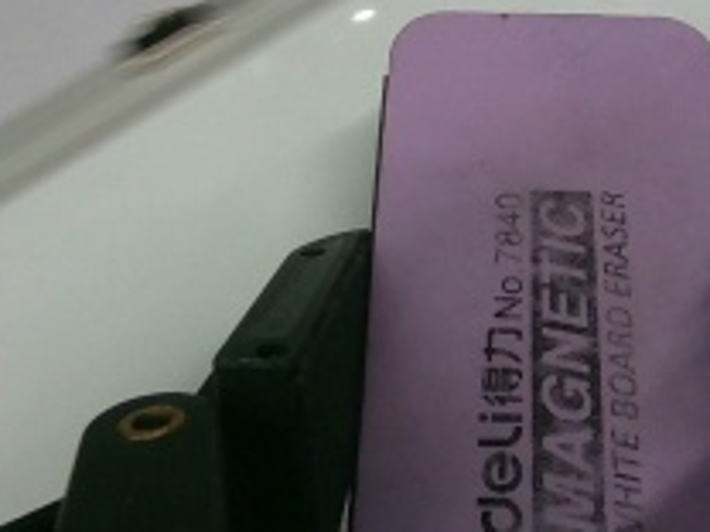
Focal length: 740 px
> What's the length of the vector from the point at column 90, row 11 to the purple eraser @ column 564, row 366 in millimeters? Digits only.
156
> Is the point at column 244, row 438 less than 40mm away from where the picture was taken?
no
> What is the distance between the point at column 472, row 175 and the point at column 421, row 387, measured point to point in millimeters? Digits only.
28
